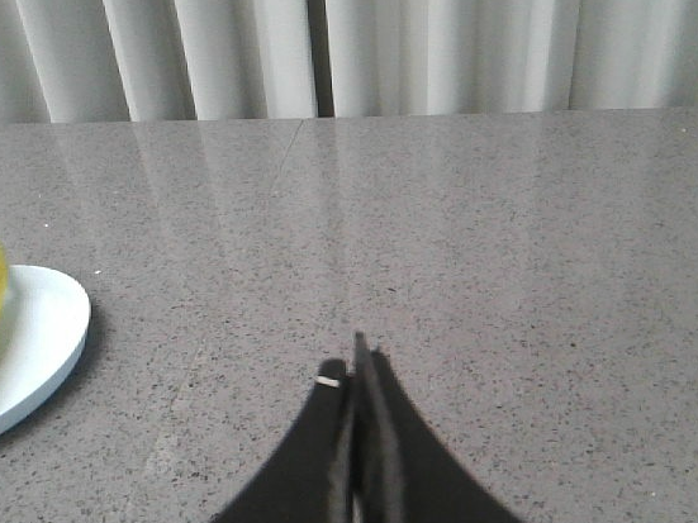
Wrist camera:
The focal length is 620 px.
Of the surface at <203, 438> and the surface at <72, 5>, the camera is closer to the surface at <203, 438>.
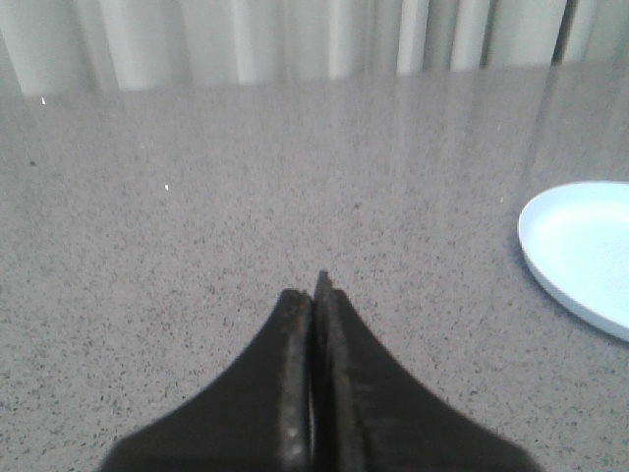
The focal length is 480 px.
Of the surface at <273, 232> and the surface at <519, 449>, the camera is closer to the surface at <519, 449>.
